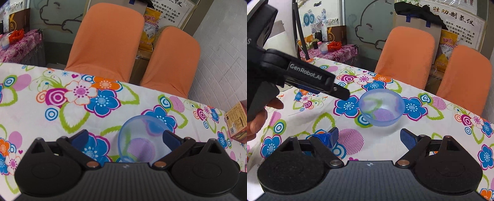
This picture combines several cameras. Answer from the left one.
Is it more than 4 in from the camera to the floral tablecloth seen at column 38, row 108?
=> yep
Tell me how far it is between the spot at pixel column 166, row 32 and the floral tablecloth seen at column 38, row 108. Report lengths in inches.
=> about 28.0 in
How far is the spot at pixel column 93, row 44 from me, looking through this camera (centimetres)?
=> about 56.1 cm
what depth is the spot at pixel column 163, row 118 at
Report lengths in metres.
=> about 0.260 m
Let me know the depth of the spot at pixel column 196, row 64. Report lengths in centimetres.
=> about 69.0 cm
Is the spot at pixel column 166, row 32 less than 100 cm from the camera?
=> yep
